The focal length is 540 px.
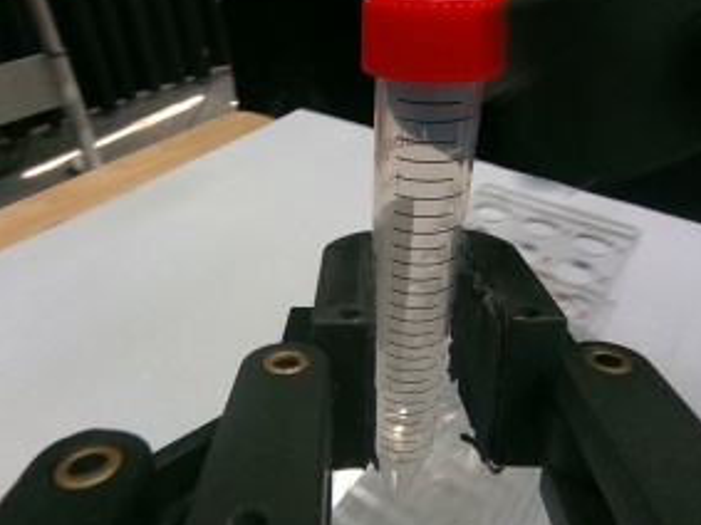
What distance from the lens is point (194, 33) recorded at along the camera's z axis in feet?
7.546

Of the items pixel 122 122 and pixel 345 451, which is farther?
pixel 122 122

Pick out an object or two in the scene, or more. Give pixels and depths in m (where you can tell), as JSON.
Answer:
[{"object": "tube", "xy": [419, 273], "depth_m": 0.085}, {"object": "clear rack", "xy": [551, 241]}]

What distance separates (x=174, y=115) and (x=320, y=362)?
223.3cm

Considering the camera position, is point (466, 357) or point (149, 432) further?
point (149, 432)

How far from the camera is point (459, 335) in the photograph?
91 mm

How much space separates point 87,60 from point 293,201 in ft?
6.550

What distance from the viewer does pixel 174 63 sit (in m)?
2.291

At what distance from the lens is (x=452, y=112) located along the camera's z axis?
0.237 feet

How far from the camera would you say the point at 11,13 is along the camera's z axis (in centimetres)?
174.8

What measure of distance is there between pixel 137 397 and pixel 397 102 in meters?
0.237

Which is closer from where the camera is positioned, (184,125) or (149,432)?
(149,432)

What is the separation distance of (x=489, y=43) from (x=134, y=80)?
2.417 meters

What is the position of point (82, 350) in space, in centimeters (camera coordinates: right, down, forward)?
(-14.3, 4.7, 29.0)

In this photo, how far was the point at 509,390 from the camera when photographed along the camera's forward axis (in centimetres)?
7.4

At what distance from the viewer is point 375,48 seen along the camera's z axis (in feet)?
0.226

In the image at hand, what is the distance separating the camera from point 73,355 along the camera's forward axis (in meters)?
0.287

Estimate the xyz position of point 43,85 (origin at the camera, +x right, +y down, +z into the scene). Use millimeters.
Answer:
(-879, -508, 1553)
